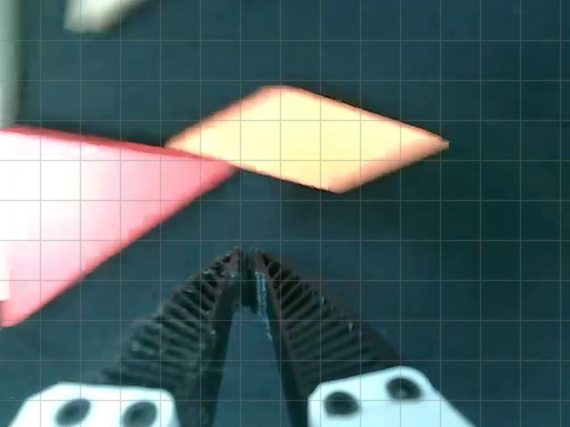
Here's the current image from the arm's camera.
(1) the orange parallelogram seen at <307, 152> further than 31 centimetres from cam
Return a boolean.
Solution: False
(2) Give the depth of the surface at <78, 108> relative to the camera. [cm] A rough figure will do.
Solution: 13
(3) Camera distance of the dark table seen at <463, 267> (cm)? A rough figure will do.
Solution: 15
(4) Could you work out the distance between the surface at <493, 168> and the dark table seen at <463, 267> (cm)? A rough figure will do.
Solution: 4
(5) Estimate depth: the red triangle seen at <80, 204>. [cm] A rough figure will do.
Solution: 14
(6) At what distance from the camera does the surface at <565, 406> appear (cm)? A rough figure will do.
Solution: 18
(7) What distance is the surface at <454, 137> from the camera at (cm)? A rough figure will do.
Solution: 13
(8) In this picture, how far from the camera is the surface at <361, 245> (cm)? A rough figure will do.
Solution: 14
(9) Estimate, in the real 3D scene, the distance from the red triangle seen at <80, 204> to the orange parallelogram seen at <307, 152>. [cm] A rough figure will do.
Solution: 8
